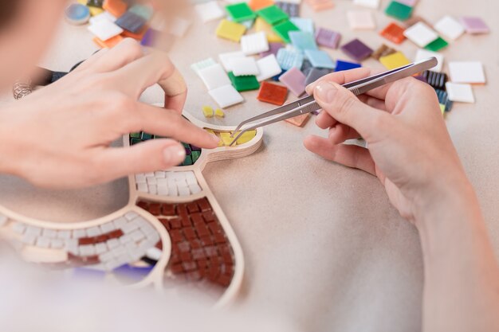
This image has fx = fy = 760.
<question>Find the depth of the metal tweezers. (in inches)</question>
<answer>19.4 inches</answer>
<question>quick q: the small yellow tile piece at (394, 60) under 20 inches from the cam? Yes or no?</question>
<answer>no</answer>
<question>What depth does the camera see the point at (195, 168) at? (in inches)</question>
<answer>19.6 inches</answer>
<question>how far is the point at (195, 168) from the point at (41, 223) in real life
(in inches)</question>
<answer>4.1 inches</answer>
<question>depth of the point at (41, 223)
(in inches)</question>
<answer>17.9 inches</answer>
